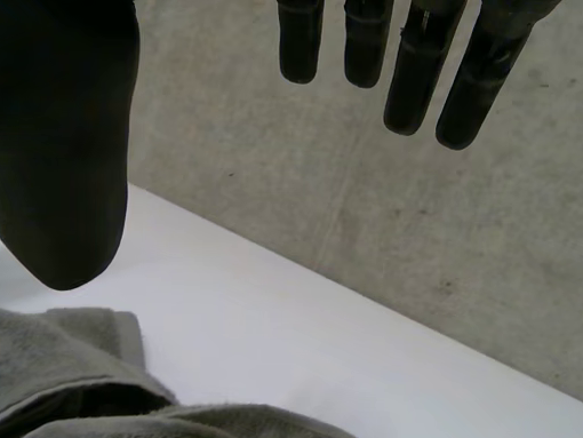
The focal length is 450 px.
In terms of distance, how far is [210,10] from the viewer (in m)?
0.813

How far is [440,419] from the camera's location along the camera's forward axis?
0.480 m

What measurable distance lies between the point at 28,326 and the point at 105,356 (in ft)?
0.173

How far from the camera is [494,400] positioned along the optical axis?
55.9 centimetres

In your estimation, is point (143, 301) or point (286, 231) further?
point (286, 231)

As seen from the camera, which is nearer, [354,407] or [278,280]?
[354,407]

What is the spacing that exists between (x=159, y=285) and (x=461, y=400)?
39.1 centimetres

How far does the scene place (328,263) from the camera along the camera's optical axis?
0.778m

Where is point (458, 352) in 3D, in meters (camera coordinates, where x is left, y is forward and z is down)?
(-0.247, 0.666, 0.198)

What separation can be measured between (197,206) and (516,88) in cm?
57.7

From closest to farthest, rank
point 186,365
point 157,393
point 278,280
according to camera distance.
point 157,393, point 186,365, point 278,280

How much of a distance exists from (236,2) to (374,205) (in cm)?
43.1

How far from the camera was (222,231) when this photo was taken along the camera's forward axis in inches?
32.87

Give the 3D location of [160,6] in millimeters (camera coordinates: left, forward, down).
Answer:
(251, 857, -408)

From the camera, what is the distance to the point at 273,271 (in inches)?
28.66

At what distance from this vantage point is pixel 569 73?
60.2 cm

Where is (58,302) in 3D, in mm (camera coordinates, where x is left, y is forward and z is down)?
(243, 464, 87)

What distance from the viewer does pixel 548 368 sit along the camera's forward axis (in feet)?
2.147

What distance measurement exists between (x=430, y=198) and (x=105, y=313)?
0.497 m

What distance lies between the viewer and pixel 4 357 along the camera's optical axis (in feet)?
0.852

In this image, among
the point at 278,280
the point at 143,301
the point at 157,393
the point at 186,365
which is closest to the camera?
the point at 157,393

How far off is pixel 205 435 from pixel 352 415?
0.924 feet

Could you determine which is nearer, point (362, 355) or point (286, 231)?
point (362, 355)
